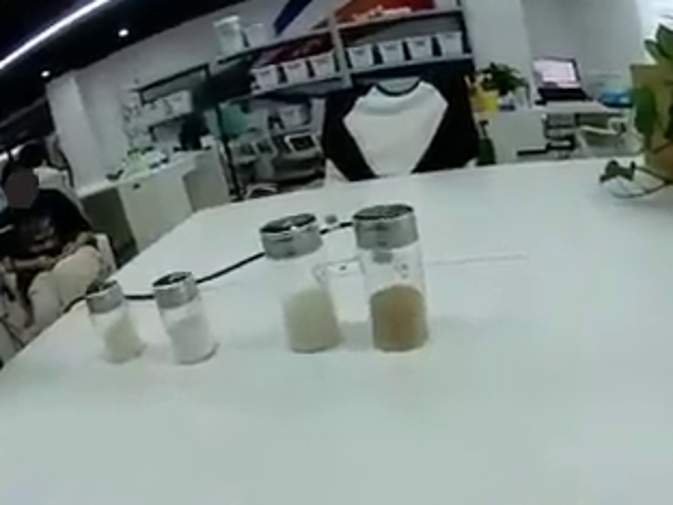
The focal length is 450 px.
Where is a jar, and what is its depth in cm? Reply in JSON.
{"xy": [389, 236], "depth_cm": 36.1}
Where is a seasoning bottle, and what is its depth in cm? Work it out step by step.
Position in the image: (177, 290)
Edge pixels: (170, 275), (199, 361)
Size in pixels = √((199 - 170)² + (361 - 275)²) = 91 px
Actual size ≈ 9.5 cm
Depth = focal length · actual size / size in pixels = 450 · 9.5 / 91 = 47.0 cm
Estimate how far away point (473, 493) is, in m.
0.243
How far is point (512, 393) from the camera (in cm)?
30.9
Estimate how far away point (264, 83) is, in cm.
479.1
